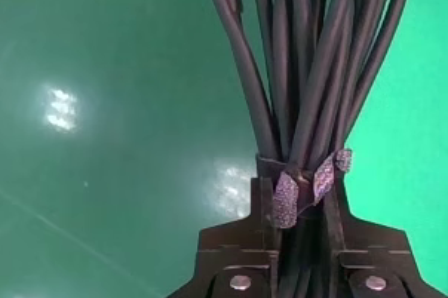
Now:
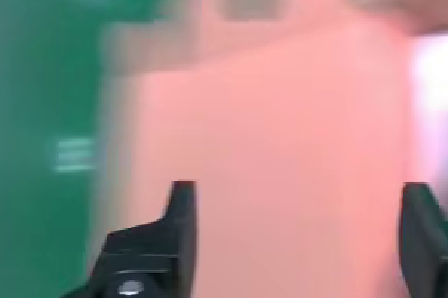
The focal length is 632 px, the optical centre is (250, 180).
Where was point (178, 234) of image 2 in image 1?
on the gripper
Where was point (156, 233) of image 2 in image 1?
on the gripper
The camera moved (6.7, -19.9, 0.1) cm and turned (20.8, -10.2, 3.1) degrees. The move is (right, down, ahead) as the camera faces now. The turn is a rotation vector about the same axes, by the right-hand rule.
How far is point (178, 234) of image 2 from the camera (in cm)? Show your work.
In image 1: it moves with the camera, so can't triangulate
Depth by eye ≈ 14.0 cm
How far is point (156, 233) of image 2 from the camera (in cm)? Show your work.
In image 1: it moves with the camera, so can't triangulate
Depth by eye ≈ 14.0 cm
